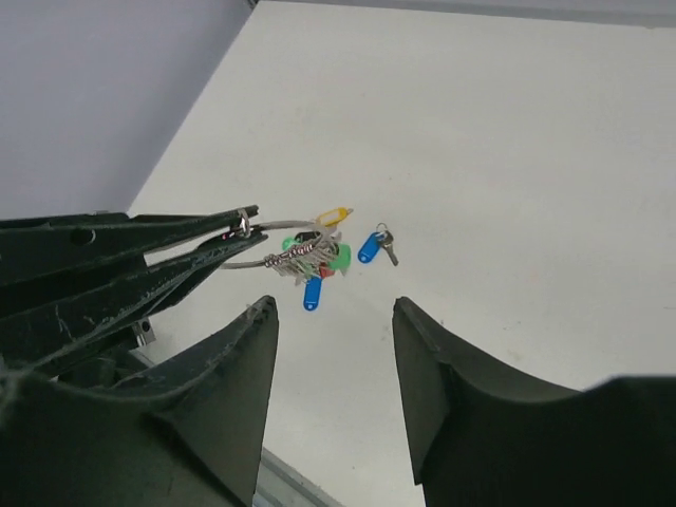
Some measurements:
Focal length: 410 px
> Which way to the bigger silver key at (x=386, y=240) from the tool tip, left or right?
Right, as far as I can tell.
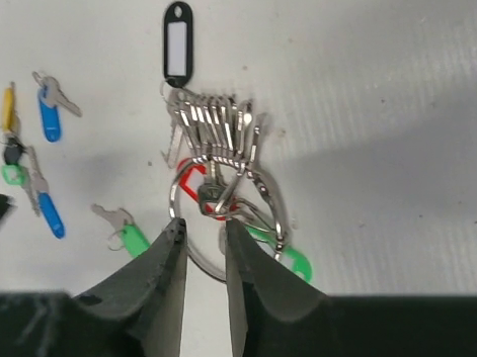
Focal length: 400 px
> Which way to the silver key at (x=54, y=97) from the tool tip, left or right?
Left, as far as I can tell.
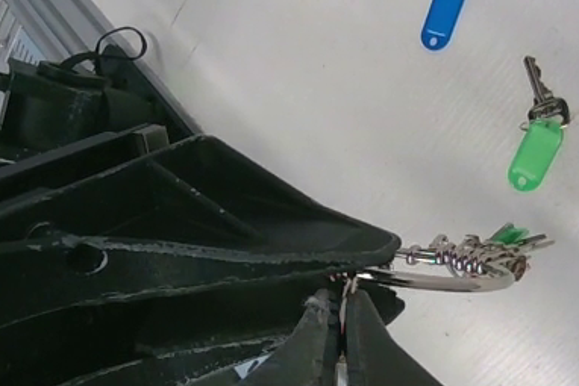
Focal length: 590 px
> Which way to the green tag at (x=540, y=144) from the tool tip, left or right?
Right, as far as I can tell.
